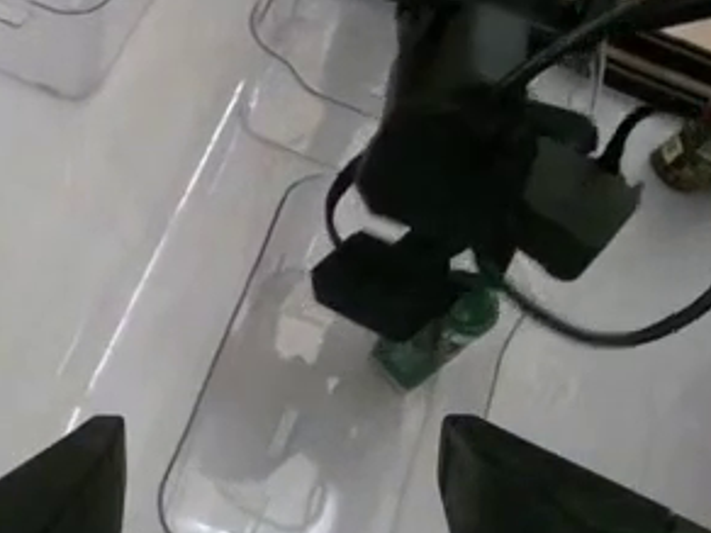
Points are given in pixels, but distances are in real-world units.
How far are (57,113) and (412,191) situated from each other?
385mm

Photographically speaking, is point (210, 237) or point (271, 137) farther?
point (271, 137)

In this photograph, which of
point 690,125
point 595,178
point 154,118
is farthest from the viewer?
point 690,125

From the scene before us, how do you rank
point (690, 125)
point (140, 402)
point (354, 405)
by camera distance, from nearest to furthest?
point (140, 402)
point (354, 405)
point (690, 125)

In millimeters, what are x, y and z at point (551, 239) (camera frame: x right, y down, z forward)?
(75, -10, 330)

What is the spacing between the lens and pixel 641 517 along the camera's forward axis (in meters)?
0.079

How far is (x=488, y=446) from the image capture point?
96 mm

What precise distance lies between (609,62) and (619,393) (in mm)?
324

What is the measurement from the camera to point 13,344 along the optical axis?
1.661 feet

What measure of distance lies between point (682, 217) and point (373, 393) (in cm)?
34.1

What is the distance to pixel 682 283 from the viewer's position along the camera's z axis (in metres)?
0.710

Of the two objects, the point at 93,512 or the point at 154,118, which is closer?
the point at 93,512

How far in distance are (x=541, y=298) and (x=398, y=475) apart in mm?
197

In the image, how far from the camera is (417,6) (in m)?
0.339

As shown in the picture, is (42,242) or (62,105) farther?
(62,105)

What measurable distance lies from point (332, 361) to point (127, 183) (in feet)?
0.672

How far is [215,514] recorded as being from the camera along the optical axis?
50.1 cm

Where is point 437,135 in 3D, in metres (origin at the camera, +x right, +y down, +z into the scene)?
(0.028, -0.048, 0.303)

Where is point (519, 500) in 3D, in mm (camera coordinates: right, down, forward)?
(17, 25, 86)

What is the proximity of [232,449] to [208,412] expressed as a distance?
3.0 cm

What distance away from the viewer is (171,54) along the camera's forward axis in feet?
2.146

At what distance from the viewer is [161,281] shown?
1.842 feet

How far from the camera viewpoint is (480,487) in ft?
0.313
